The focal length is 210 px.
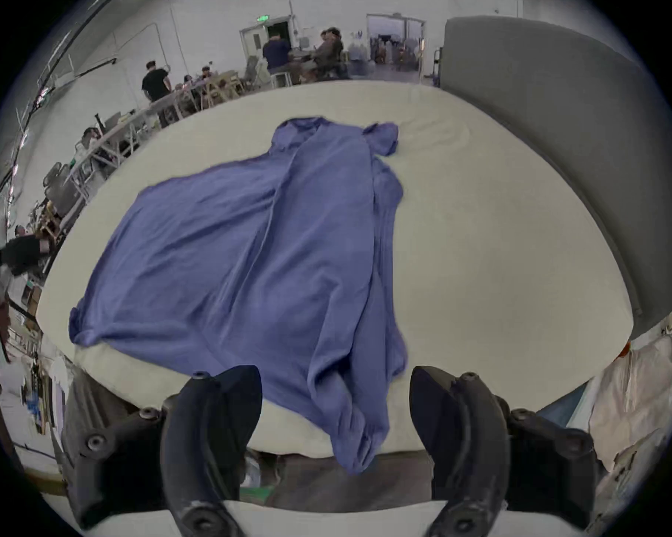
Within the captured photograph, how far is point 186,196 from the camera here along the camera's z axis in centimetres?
30.1

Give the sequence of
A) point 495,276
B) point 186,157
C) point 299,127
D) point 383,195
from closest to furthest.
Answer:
point 495,276 < point 383,195 < point 299,127 < point 186,157

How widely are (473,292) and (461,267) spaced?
31 mm

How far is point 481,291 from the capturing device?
18.4 centimetres

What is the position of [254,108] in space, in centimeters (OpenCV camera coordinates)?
(-31.9, -63.8, 63.9)

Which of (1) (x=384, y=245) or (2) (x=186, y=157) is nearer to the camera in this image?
(1) (x=384, y=245)

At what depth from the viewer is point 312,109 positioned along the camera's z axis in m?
0.521

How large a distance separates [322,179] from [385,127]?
205 millimetres

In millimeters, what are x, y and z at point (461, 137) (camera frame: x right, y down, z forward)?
(307, -324, 390)

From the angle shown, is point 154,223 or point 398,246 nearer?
point 398,246

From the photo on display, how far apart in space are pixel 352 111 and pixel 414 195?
1.361 ft

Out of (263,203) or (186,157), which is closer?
(263,203)

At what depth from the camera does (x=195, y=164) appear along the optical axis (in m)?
0.391

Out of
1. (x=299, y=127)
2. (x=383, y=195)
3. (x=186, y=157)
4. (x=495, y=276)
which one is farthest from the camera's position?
(x=186, y=157)

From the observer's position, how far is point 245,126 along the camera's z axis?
0.494 metres

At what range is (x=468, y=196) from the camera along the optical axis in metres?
0.262

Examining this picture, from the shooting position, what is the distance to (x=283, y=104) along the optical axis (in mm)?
617

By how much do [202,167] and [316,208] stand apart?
1.072 ft

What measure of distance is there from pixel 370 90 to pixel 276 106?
406 millimetres

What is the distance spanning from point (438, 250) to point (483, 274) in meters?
0.059

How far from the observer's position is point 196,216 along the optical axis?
0.874ft

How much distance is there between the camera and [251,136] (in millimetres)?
432

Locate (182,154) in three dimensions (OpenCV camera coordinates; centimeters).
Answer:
(-46.0, -34.8, 46.1)
